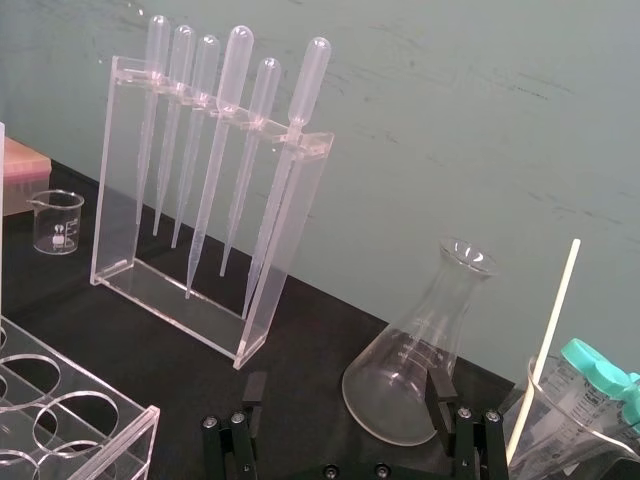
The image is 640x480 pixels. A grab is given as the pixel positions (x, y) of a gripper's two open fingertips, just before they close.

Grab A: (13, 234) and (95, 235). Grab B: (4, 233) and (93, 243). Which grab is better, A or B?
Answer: A

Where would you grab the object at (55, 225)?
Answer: [[14, 225], [94, 228]]

